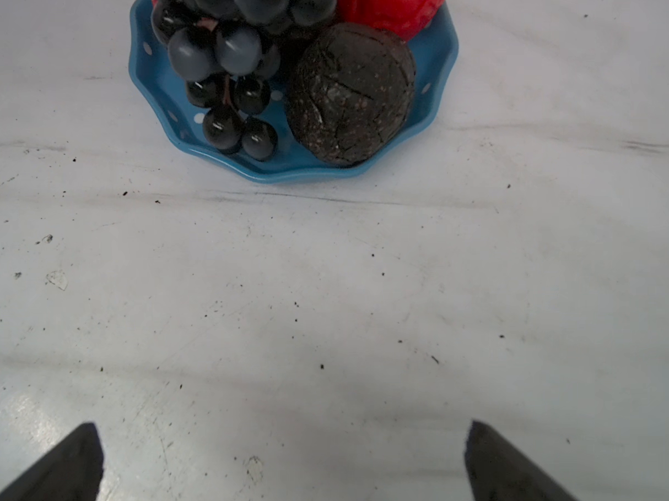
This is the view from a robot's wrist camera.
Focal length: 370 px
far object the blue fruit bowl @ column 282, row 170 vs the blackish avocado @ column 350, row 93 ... The blue fruit bowl
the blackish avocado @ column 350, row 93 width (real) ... 5.8 centimeters
